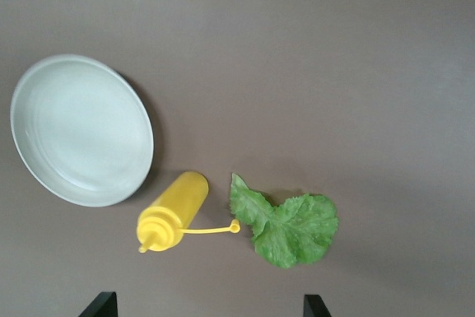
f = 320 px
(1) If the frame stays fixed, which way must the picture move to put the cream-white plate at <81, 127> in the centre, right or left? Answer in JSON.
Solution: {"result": "right"}
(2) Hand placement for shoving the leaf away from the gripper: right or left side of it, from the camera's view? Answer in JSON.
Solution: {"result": "left"}
